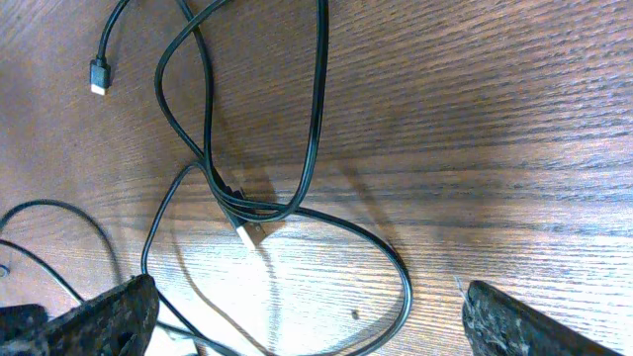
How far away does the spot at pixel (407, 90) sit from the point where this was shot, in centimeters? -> Approximately 11.4 centimeters.
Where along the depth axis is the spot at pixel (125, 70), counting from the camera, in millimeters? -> It's 198 millimeters away.
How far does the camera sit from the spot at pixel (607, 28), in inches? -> It's roughly 3.3 inches from the lens.
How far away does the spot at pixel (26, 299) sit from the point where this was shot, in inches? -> The spot at pixel (26, 299) sits about 16.8 inches away.
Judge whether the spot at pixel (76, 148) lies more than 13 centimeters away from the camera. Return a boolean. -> True
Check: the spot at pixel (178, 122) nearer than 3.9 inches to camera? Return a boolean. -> False
